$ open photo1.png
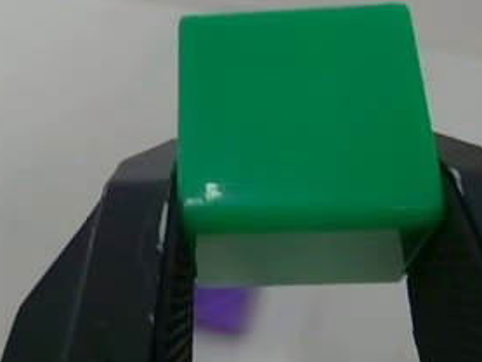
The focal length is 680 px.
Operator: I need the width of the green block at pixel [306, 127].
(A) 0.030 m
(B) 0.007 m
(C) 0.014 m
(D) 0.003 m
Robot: A
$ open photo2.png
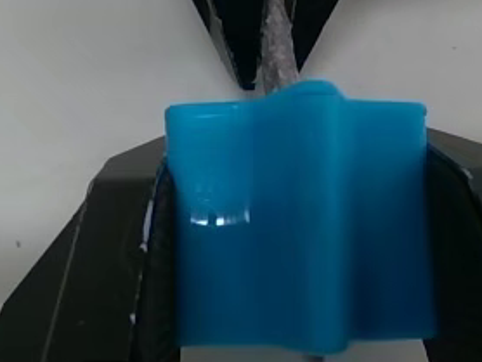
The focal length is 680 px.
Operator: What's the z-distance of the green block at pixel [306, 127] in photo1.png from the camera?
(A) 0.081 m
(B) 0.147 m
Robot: A
